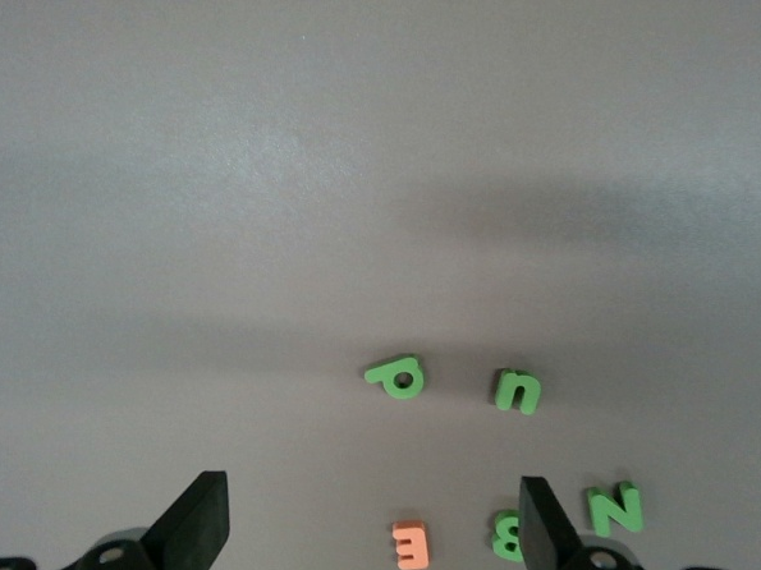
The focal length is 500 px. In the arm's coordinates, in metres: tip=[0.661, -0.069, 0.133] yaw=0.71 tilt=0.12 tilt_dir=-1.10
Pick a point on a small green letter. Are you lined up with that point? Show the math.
Small green letter: at (399, 376)
Spot straight below the gripper: (394, 372)
Error right in the picture ≈ 0.003 m
Error up in the picture ≈ -0.005 m
Picture right, in the arm's axes = (cos(yaw), sin(yaw)) = (cos(0.71), sin(0.71)) = (0.758, 0.652)
Picture up, in the arm's axes = (-sin(yaw), cos(yaw)) = (-0.652, 0.758)
Move = error right × picture right + error up × picture up = 0.003 × (0.758, 0.652) + (-0.005) × (-0.652, 0.758) = (0.006, -0.002) m
New position = tip + move = (0.661, -0.069) + (0.006, -0.002) = (0.667, -0.071) m
Distance to move = √(0.006² + (-0.002)²) = 0.006 m
Lined up (within 0.02 m)? 0.006 < 0.02, so yes
